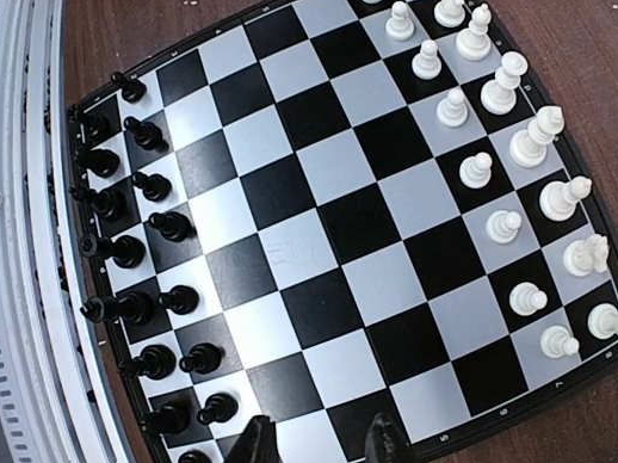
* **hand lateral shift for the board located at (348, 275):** 15 mm right
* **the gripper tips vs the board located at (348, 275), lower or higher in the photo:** lower
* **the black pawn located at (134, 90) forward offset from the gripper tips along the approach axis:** 180 mm
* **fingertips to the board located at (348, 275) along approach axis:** 102 mm
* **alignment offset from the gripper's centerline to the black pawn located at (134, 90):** 116 mm left, 67 mm up
